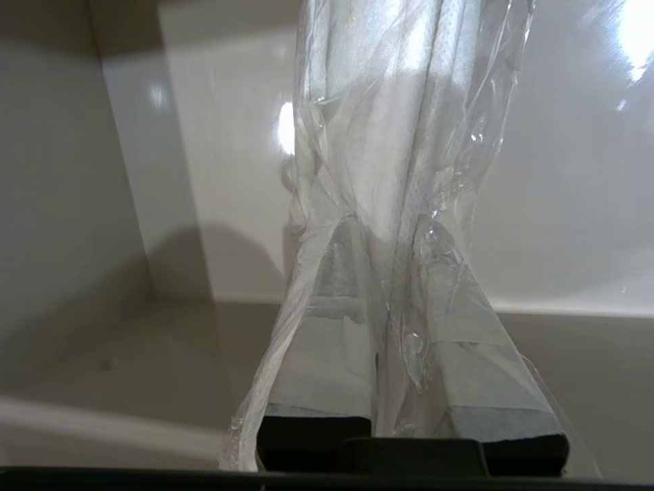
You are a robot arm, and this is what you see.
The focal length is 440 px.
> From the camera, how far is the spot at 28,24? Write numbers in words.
three hundred nine millimetres
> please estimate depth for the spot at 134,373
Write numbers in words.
three hundred one millimetres
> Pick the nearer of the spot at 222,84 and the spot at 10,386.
the spot at 10,386
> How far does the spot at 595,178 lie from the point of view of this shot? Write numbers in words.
two hundred sixty-six millimetres
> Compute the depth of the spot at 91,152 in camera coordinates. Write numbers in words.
three hundred fifty-six millimetres
